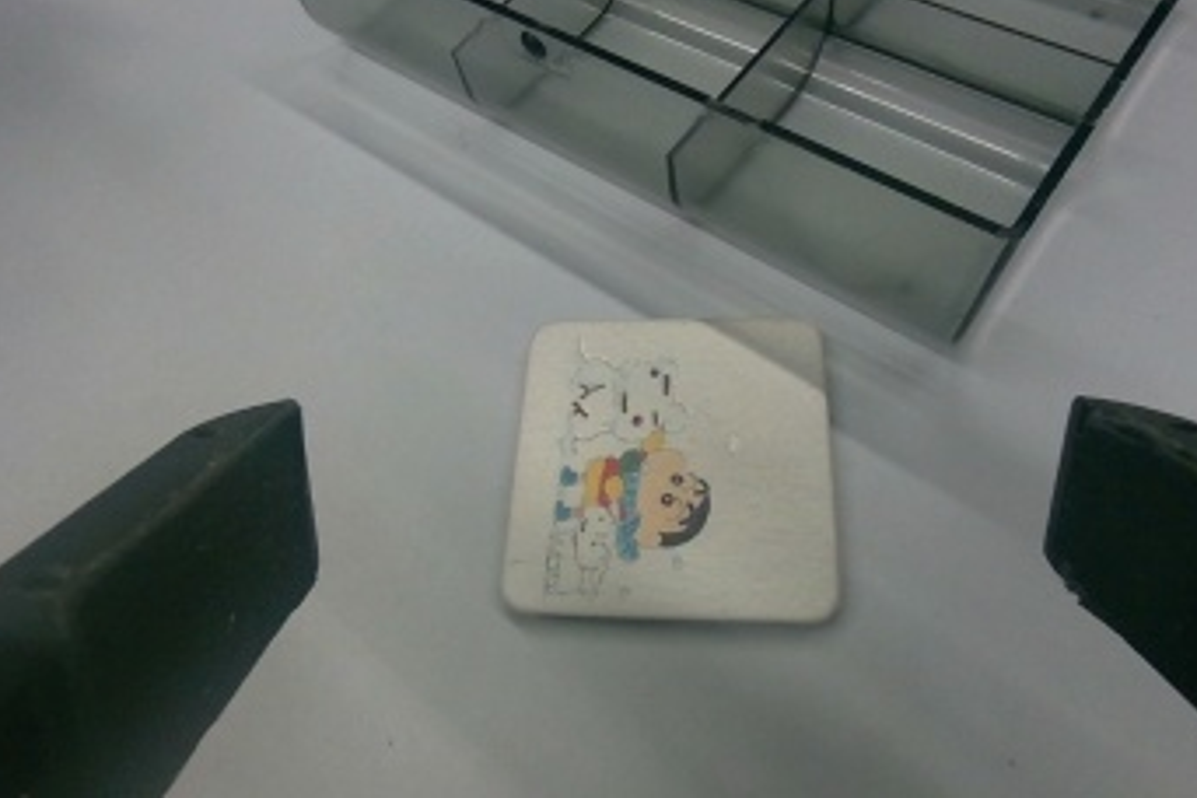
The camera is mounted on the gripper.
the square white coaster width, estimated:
6 cm
